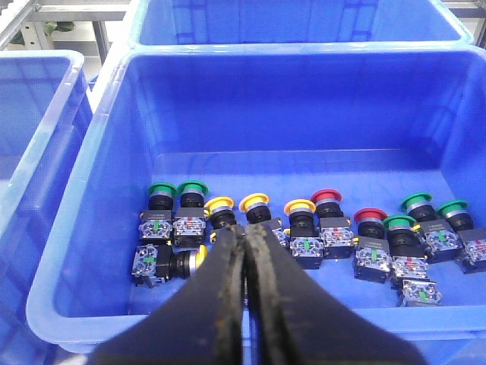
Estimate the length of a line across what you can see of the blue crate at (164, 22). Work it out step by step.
Physical size ~ 42.4 cm
Opposite edges: (133, 23), (458, 20)
Apparent size = sqrt((458 - 133)**2 + (23 - 20)**2) = 325 px
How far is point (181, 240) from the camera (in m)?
0.415
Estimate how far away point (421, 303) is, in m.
0.361
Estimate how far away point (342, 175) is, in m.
0.516
